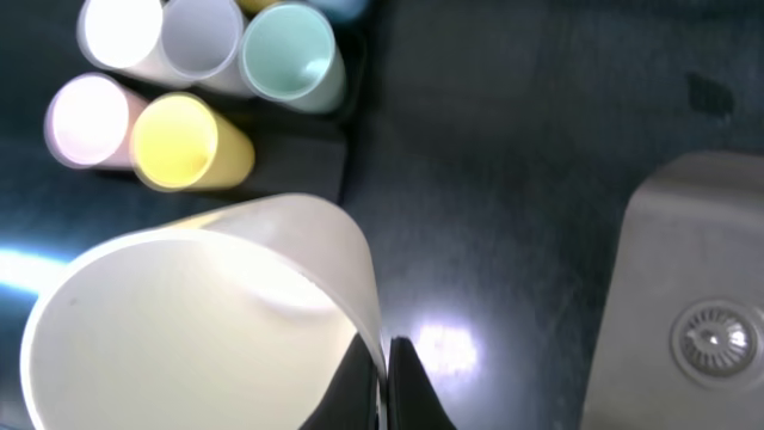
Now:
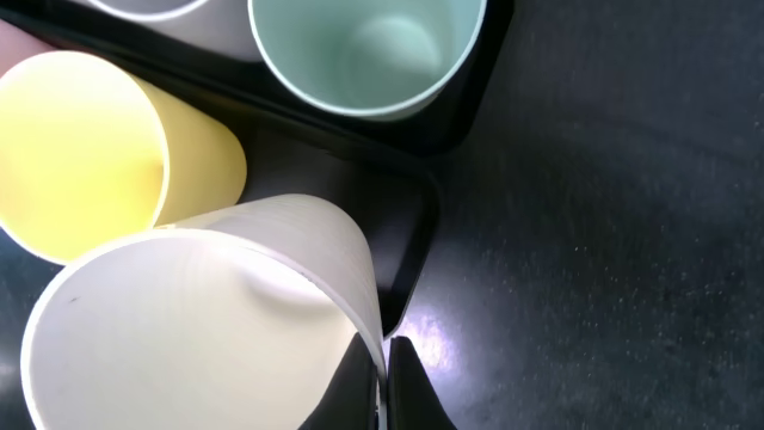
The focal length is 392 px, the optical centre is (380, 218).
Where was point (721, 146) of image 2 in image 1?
[497, 92]
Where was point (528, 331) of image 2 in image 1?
[416, 217]
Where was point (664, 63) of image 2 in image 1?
[456, 56]
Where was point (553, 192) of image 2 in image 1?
[413, 135]
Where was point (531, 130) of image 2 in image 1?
[394, 104]
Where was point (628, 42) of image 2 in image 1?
[435, 49]
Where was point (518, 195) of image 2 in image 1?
[394, 140]
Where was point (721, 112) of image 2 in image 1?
[492, 75]
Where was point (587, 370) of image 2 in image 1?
[455, 234]
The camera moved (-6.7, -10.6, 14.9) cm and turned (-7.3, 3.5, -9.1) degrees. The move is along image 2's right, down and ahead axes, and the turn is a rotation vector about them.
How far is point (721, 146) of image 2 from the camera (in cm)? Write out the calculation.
In image 1: (497, 92)
Lens distortion: small
Corrected for the turn = (497, 92) rotated by (7.3, -3.5, 9.1) degrees = (499, 57)
Parallax in x = 499 - 721 = -222 px
Pixels from centre = 499 - 380 = 119 px
Depth = (focal length · move right - pixels from centre · move ahead) / parallax = (392 · (-6.7) - 119 · 14.9) / (-222) = (-2626.4 - 1773.1) / (-222) = -4399.5 / (-222) = 19.8 cm
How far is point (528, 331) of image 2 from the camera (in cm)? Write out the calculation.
In image 1: (416, 217)
Lens distortion: small
Corrected for the turn = (416, 217) rotated by (7.3, -3.5, 9.1) degrees = (396, 171)
Parallax in y = 171 - 331 = -160 px
Pixels from centre = 171 - 218 = -47 px
Depth = (focal length · move down - pixels from centre · move ahead) / parallax = (392 · (-10.6) - (-47) · 14.9) / (-160) = (-4155.2 - (-700.3)) / (-160) = -3454.9 / (-160) = 21.6 cm
